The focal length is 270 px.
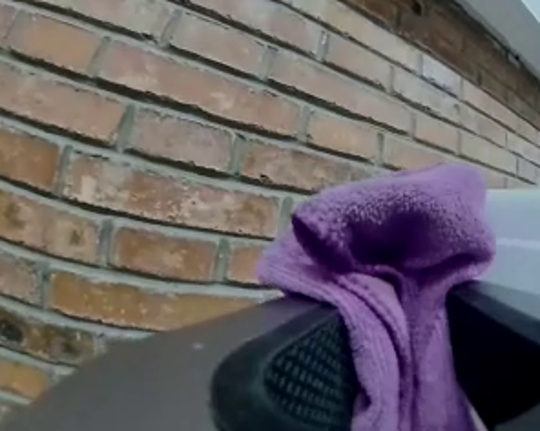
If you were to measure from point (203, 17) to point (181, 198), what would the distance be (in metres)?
0.21

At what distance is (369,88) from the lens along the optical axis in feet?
1.16

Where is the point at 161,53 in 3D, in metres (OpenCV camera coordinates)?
(-0.133, -0.165, 0.291)

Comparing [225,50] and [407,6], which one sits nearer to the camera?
[225,50]

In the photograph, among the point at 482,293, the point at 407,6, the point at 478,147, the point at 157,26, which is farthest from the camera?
the point at 478,147

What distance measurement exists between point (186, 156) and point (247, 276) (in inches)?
5.75

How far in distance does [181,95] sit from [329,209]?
0.911 feet

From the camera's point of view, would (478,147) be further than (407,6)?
Yes

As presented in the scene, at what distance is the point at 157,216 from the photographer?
12.27 inches

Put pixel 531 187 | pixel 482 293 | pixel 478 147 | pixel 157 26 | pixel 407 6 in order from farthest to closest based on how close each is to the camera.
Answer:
pixel 531 187 → pixel 478 147 → pixel 407 6 → pixel 157 26 → pixel 482 293

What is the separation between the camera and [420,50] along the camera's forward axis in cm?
36.7

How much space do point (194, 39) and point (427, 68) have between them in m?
0.37

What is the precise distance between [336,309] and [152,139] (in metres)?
0.28

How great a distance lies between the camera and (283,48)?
1.048 ft

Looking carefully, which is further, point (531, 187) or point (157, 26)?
point (531, 187)

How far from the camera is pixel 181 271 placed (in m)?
0.32

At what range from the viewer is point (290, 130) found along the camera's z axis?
1.099 ft

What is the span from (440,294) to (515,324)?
0.093 feet

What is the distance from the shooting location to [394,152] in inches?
14.72

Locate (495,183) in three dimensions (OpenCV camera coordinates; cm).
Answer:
(46.0, -4.6, 44.5)

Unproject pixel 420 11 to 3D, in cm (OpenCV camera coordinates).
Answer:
(24.3, -36.9, 35.7)

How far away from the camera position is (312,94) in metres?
0.34

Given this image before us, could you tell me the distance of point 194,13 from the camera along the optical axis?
291 millimetres
